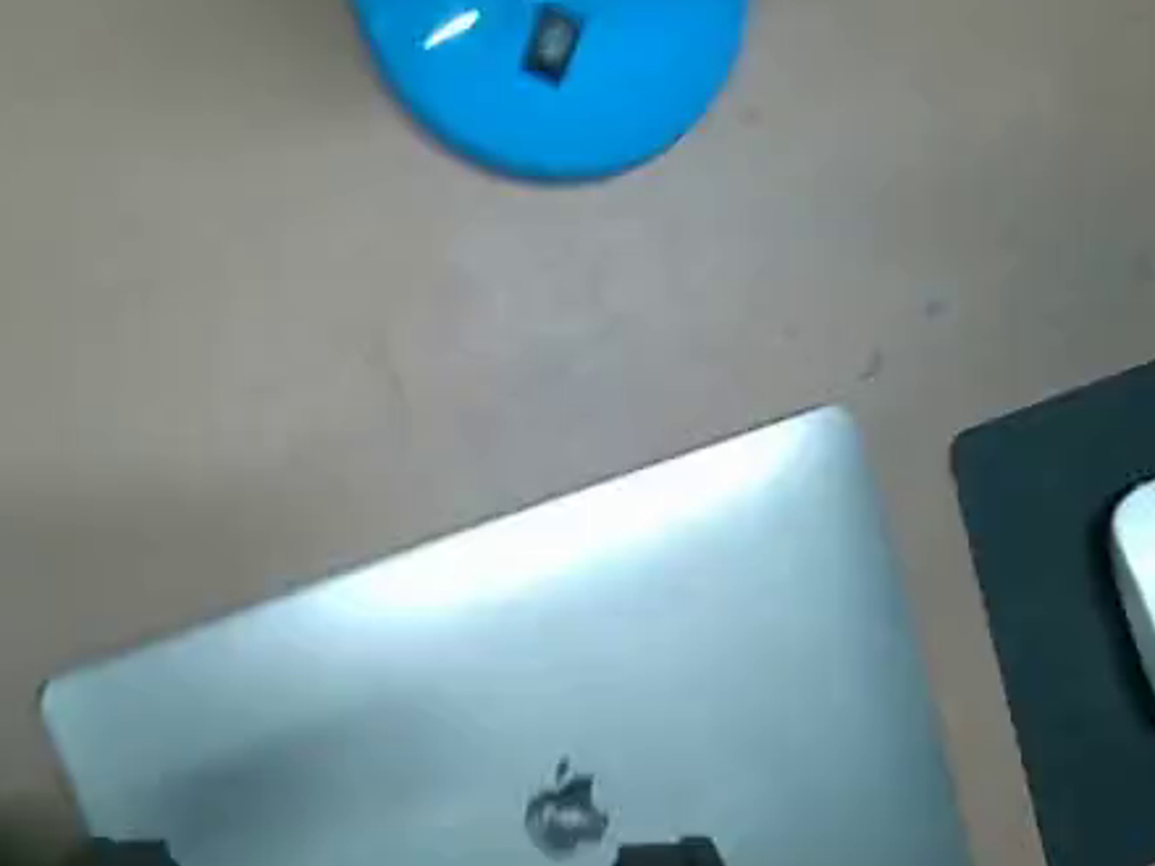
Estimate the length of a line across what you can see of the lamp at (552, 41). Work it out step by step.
Real span ≈ 13.0 cm
Edge pixels: (368, 41), (738, 41)
Apparent span = 738 − 368 = 370 px
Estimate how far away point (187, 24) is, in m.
0.327
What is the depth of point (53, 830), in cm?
34.1
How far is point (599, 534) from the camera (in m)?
0.365
